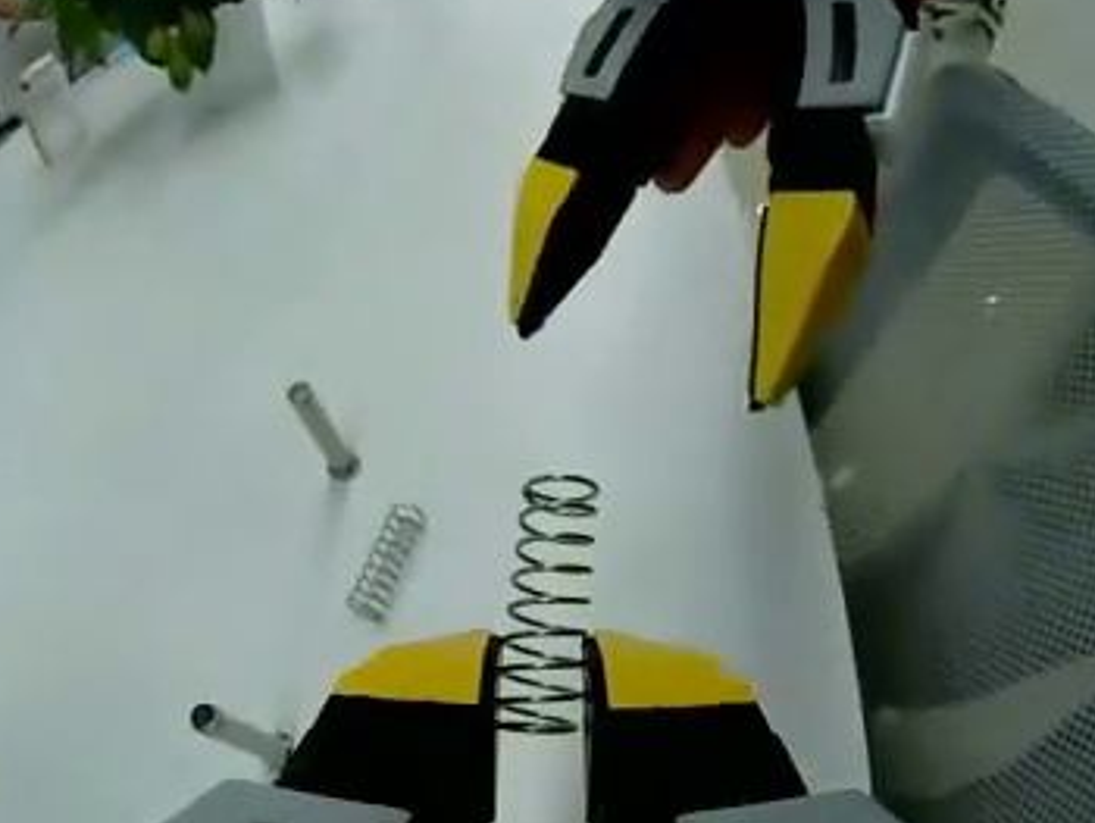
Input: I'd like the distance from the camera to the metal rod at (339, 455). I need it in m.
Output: 0.299
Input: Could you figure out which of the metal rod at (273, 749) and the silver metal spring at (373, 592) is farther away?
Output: silver metal spring
